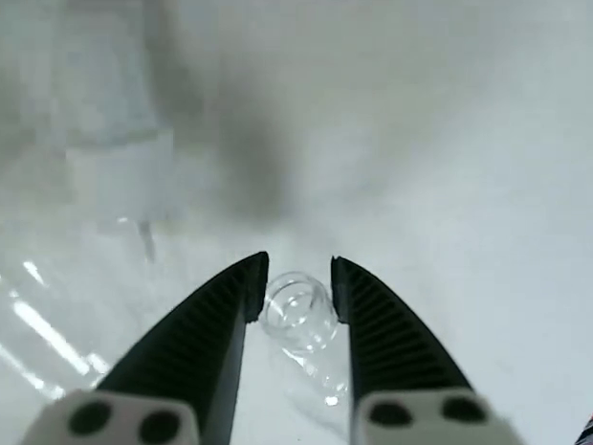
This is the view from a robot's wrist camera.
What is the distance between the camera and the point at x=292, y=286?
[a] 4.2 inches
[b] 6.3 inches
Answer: [b] 6.3 inches
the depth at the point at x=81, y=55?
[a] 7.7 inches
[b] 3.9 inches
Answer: [b] 3.9 inches
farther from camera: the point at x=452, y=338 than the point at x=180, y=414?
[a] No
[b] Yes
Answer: [b] Yes
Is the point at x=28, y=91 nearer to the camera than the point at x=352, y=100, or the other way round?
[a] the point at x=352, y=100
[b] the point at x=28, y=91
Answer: [b] the point at x=28, y=91
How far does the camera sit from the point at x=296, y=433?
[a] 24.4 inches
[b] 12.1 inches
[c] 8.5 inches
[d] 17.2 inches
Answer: [c] 8.5 inches
